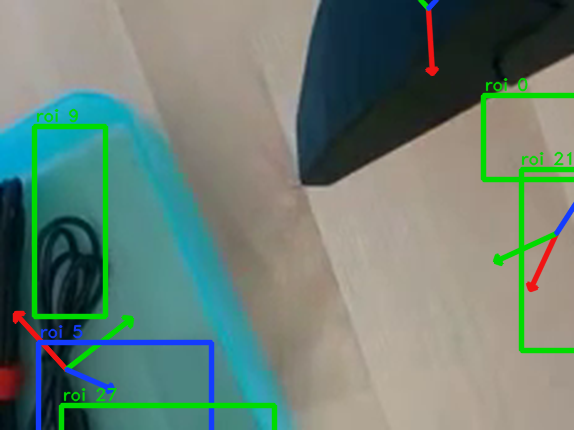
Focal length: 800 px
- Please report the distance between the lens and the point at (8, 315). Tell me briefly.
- Around 13.6 inches.
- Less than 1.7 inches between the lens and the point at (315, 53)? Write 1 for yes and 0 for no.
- 0
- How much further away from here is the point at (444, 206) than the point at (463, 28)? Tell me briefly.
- By about 10.7 inches.
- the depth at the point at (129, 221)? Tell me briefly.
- Around 13.9 inches.
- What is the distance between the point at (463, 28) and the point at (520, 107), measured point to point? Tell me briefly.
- Around 10.9 inches, point to point.
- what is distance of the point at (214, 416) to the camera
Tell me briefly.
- Depth: 14.1 inches.
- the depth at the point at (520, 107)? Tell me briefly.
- Maybe 13.2 inches.
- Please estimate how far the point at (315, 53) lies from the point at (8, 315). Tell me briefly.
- About 11.1 inches apart.
